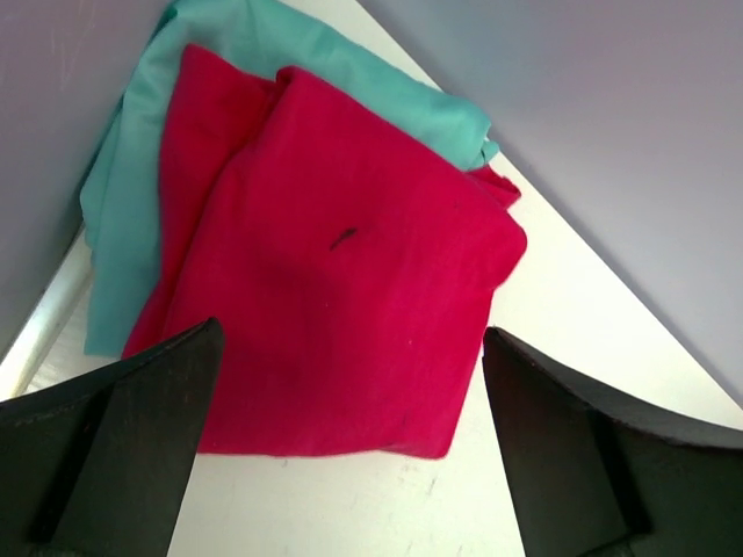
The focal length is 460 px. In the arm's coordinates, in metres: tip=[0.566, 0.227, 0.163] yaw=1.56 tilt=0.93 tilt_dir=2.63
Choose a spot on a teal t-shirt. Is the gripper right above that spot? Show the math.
Teal t-shirt: pixel (261, 35)
Going straight down, the gripper lands at: (260, 301)
Error right in the picture ~ 0.004 m
Error up in the picture ~ 0.129 m
Picture right, in the arm's axes = (cos(yaw), sin(yaw)) = (cos(1.56), sin(1.56)) = (0.011, 1.000)
Picture up, in the arm's axes = (-sin(yaw), cos(yaw)) = (-1.000, 0.011)
Move = error right * picture right + error up * picture up = 0.004 * (0.011, 1.000) + 0.129 * (-1.000, 0.011) = (-0.129, 0.005) m
New position = tip + move = (0.566, 0.227) + (-0.129, 0.005) = (0.437, 0.232) m
Length of the move = sqrt((-0.129)**2 + 0.005**2) = 0.129 m
Lined up (within 0.02 m)? 0.129 >= 0.02, so no
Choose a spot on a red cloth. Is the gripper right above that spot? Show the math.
Red cloth: pixel (346, 258)
Going straight down, the gripper lands at: (260, 301)
Error right in the picture ~ 0.046 m
Error up in the picture ~ 0.020 m
Picture right, in the arm's axes = (cos(yaw), sin(yaw)) = (cos(1.56), sin(1.56)) = (0.011, 1.000)
Picture up, in the arm's axes = (-sin(yaw), cos(yaw)) = (-1.000, 0.011)
Move = error right * picture right + error up * picture up = 0.046 * (0.011, 1.000) + 0.020 * (-1.000, 0.011) = (-0.019, 0.046) m
New position = tip + move = (0.566, 0.227) + (-0.019, 0.046) = (0.547, 0.273) m
Length of the move = sqrt((-0.019)**2 + 0.046**2) = 0.050 m
Lined up (within 0.02 m)? 0.050 >= 0.02, so no
